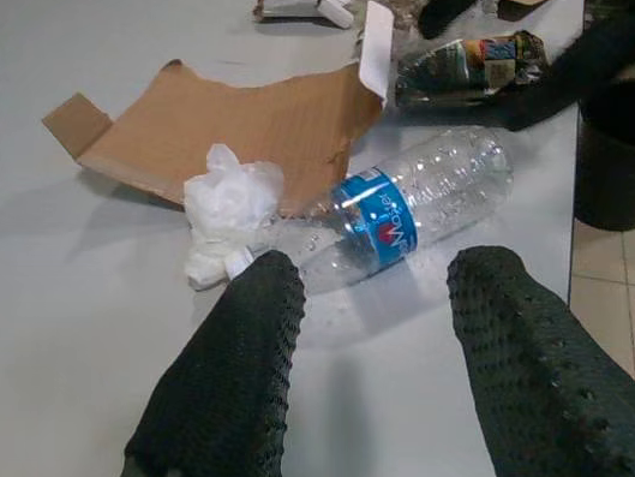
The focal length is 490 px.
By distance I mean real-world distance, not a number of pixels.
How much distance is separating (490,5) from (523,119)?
8.66 inches

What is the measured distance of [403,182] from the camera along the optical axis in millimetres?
246

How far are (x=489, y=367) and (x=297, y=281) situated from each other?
3.8 centimetres

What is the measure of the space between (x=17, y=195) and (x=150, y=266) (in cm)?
13.8

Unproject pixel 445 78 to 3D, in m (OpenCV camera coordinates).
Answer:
(0.087, -0.109, 0.328)

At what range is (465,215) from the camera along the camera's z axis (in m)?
0.262

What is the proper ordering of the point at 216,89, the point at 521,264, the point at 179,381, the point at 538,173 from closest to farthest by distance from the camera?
the point at 179,381 < the point at 521,264 < the point at 538,173 < the point at 216,89

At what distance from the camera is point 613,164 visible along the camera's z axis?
0.903 meters

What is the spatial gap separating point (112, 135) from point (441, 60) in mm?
225

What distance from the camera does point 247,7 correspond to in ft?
1.561

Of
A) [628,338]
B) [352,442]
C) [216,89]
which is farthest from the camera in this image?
[628,338]

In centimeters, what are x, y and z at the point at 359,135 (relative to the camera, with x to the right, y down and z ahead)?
(2.6, -6.5, 30.7)

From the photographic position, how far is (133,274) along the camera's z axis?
28.9 cm

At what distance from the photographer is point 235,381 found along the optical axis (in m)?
0.063

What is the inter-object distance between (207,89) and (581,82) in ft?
0.884

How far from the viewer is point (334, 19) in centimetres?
42.3

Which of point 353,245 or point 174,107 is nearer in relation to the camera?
point 353,245

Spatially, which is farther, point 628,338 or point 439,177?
point 628,338

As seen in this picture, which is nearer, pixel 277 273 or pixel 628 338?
pixel 277 273

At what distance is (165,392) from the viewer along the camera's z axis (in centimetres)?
6.4

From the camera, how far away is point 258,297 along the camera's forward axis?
0.078 meters

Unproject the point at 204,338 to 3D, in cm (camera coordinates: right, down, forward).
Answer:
(-1.6, 1.4, 7.1)

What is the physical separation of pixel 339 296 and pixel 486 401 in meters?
0.184
